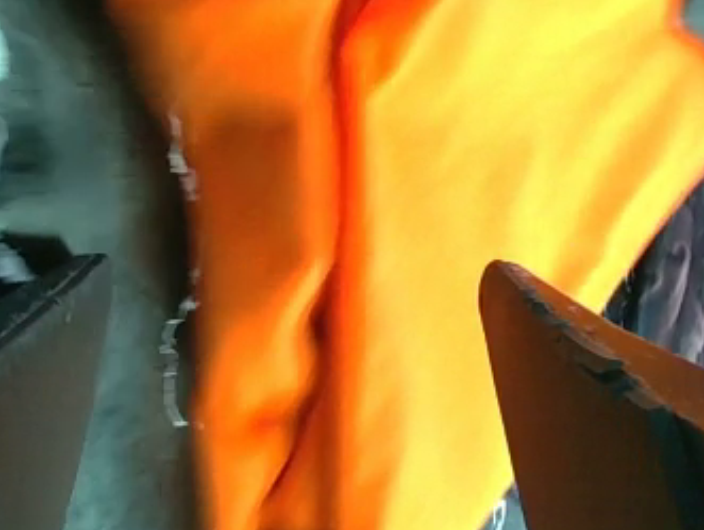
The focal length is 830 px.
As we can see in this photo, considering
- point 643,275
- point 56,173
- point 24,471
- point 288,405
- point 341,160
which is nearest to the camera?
point 24,471

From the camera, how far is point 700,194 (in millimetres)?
588

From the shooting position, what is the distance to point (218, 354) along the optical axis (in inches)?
6.62

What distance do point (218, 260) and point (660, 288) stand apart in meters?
0.512

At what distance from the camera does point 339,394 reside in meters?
0.177

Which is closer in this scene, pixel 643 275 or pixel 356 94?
pixel 356 94

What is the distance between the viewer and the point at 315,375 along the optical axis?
7.01 inches

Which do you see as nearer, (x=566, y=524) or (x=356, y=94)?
(x=566, y=524)

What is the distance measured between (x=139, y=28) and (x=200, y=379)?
0.085 meters

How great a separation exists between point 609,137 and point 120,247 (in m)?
0.148

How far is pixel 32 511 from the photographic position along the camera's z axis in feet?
0.371

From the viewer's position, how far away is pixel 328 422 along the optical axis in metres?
0.180

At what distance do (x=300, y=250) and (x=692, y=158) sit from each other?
0.161m

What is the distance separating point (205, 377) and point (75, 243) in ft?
0.140

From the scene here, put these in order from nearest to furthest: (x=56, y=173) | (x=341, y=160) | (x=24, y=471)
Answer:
(x=24, y=471), (x=56, y=173), (x=341, y=160)

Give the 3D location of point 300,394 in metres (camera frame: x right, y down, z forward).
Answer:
(-0.011, 0.027, 0.178)

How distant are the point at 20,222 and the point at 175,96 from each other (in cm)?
3.5

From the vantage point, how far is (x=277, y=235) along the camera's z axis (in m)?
0.157

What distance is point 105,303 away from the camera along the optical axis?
0.150 m

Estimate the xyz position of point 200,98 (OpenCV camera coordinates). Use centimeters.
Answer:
(-2.7, -3.0, 14.5)

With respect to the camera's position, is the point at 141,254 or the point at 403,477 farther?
the point at 403,477

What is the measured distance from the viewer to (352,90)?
0.494 feet

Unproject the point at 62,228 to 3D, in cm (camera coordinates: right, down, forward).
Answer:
(-5.1, -0.6, 14.2)
